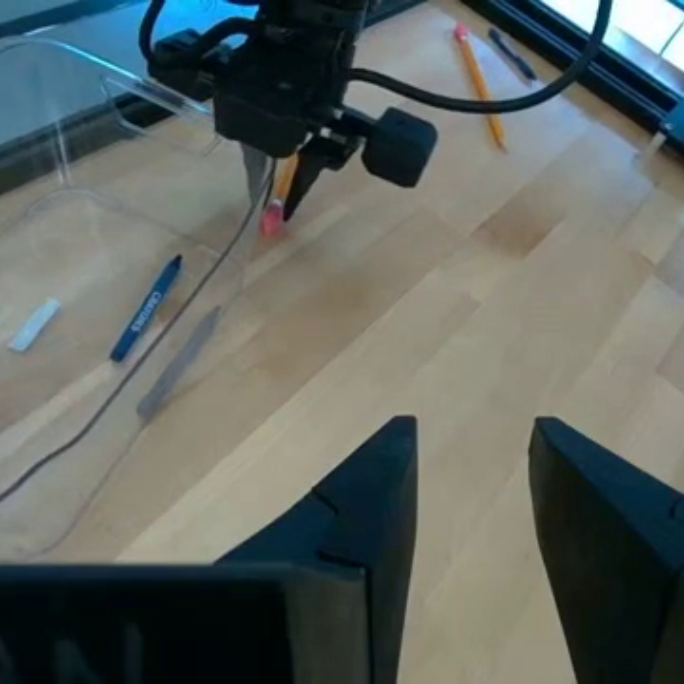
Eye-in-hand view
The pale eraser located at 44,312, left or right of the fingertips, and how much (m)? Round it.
Approximately 0.24 m to the left.
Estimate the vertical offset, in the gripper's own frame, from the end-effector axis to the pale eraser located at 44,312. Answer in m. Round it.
Shift 0.05 m down.
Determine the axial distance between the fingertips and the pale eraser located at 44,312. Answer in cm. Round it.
Around 26 cm forward.
